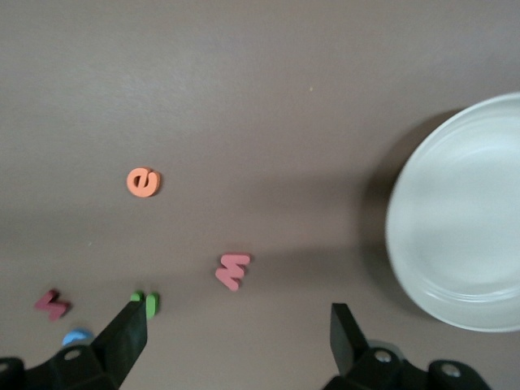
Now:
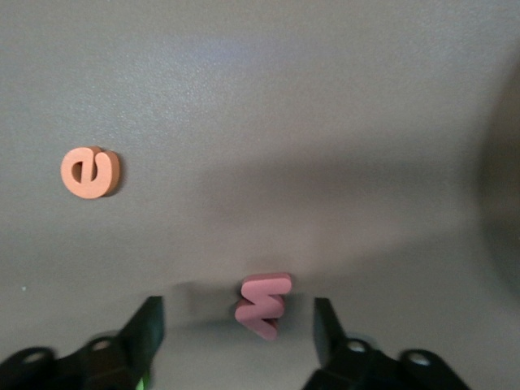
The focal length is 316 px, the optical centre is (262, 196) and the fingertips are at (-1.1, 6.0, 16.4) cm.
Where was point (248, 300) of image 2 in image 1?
[224, 265]
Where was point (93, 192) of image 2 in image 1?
[143, 194]
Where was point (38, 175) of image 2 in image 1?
[112, 179]
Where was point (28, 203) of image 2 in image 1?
[106, 196]
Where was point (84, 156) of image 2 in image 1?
[142, 173]
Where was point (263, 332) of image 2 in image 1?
[230, 285]
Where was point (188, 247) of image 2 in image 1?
[193, 231]
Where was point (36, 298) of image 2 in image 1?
[96, 252]
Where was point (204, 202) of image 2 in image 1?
[206, 206]
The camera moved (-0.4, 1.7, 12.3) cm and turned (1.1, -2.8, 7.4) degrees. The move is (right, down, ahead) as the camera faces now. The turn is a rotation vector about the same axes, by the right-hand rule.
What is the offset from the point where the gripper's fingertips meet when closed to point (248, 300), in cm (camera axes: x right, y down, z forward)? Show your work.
In image 1: (224, 265)
Lens distortion: small
With the camera's turn undone = (224, 265) rotated by (-1.1, 2.8, -7.4) degrees = (249, 274)
Shift in y = 274 - 300 = -26 px
Pixels from centre = 274 - 196 = 78 px
Depth = (focal length * move down - pixels from centre * move ahead) / shift = (316 * 1.7 - 78 * 12.3) / (-26) = (537.2 - 959.4) / (-26) = -422.2 / (-26) = 16.2 cm
Right of the camera = (x - centre x) * depth / focal length = (248 - 262) * 16.2 / 316 = -0.7 cm
Down from the camera = (y - centre y) * depth / focal length = (300 - 196) * 16.2 / 316 = 5.3 cm
From the fingertips = (right, down, depth) - fingertips = (-0.7, 5.3, 16.2) - (-1.1, 6.0, 16.4) = (0.4, -0.7, -0.2) cm
Would closing now pinch that exact spot? yes
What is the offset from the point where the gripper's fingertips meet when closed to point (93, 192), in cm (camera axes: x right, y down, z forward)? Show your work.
In image 1: (143, 194)
Lens distortion: small
With the camera's turn undone = (143, 194) rotated by (-1.1, 2.8, -7.4) degrees = (161, 214)
Shift in x = 161 - 93 = 68 px
Pixels from centre = 161 - 262 = -101 px
Depth = (focal length * move right - pixels from centre * move ahead) / shift = (316 * (-0.4) - (-101) * 12.3) / 68 = (-126.4 - (-1242.3)) / 68 = 1115.9 / 68 = 16.4 cm
Right of the camera = (x - centre x) * depth / focal length = (93 - 262) * 16.4 / 316 = -8.8 cm
Down from the camera = (y - centre y) * depth / focal length = (192 - 196) * 16.4 / 316 = -0.2 cm
From the fingertips = (right, down, depth) - fingertips = (-8.8, -0.2, 16.4) - (-1.1, 6.0, 16.4) = (-7.7, -6.2, 0.0) cm
Would closing now pinch that exact spot? no
